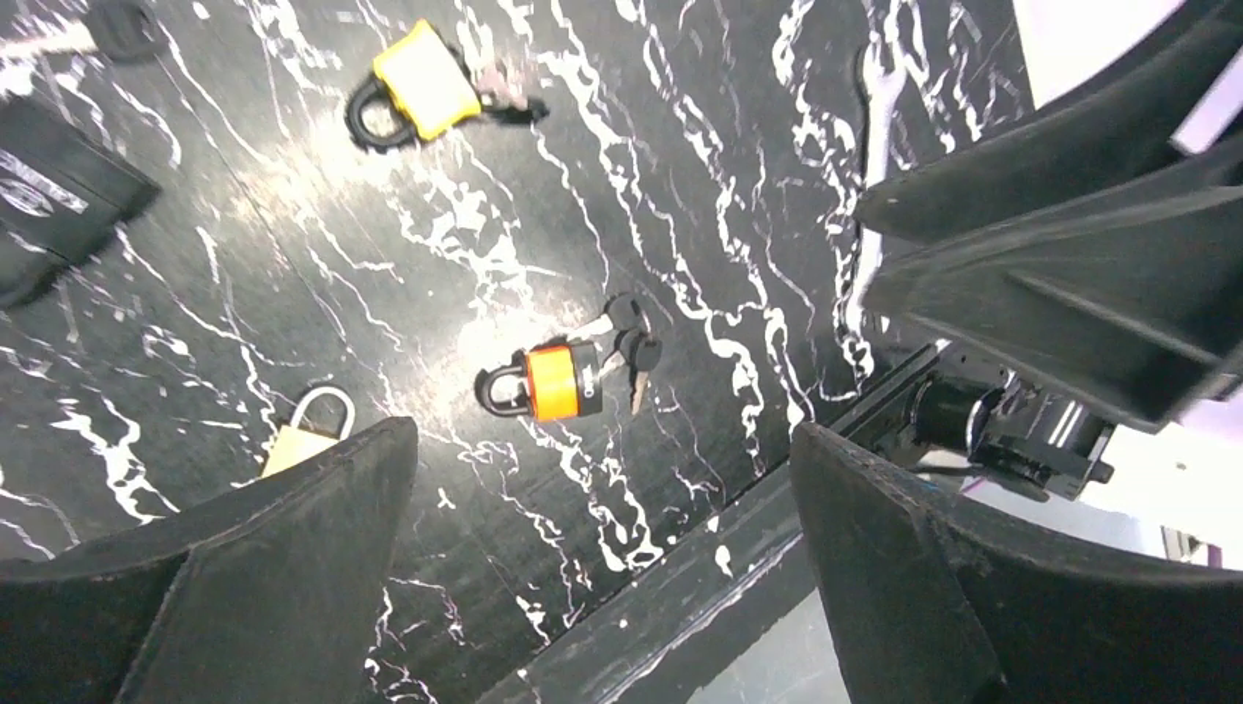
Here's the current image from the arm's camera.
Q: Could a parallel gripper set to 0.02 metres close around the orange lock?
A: no
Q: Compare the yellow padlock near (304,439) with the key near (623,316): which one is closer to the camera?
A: the yellow padlock
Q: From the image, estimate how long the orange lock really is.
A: 0.072 metres
